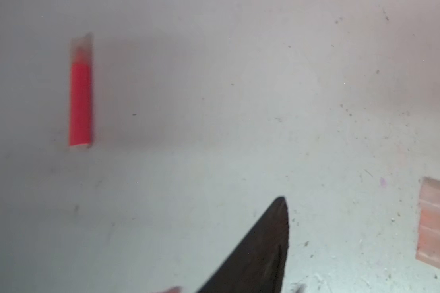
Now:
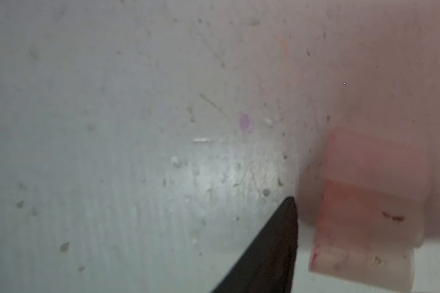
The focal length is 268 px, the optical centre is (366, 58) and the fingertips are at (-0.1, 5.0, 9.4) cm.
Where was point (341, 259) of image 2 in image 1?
[430, 253]
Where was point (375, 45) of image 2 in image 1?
[437, 145]
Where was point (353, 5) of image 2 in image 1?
[426, 128]
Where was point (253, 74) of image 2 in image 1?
[386, 159]
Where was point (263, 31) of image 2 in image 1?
[390, 141]
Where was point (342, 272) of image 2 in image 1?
[431, 260]
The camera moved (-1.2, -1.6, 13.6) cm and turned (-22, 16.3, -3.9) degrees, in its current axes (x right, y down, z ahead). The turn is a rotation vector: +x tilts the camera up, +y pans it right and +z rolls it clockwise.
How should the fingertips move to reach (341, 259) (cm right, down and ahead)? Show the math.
In image 1: (430, 253)
Lens distortion: small
Without the rotation = (430, 253) rotated by (22, -16.3, 3.9) degrees = (340, 123)
Parallax in y = 123 - 259 = -136 px
Pixels from centre = 123 - 58 = 65 px
Depth = (focal length * move down - pixels from centre * move ahead) / parallax = (268 * (-1.6) - 65 * 13.6) / (-136) = (-428.8 - 884) / (-136) = -1312.8 / (-136) = 9.7 cm
Right of the camera ≈ -0.9 cm
Down from the camera ≈ 6.8 cm
From the fingertips = (right, down, depth) - fingertips = (-0.9, 6.8, 9.7) - (-0.1, 5.0, 9.4) = (-0.8, 1.8, 0.3) cm
Between the fingers? maybe
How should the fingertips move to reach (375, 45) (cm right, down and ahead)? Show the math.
In image 1: (437, 145)
Lens distortion: small, but non-square pixels can throw off triangulation
Depth by eye ≈ 9.3 cm
Right of the camera = (x - centre x) * depth / focal length = (375 - 366) * 9.3 / 268 = 0.3 cm
Down from the camera = (y - centre y) * depth / focal length = (45 - 58) * 9.3 / 268 = -0.5 cm
From the fingertips = (right, down, depth) - fingertips = (0.3, -0.5, 9.3) - (-0.1, 5.0, 9.4) = (0.4, -5.5, -0.1) cm
Between the fingers? no
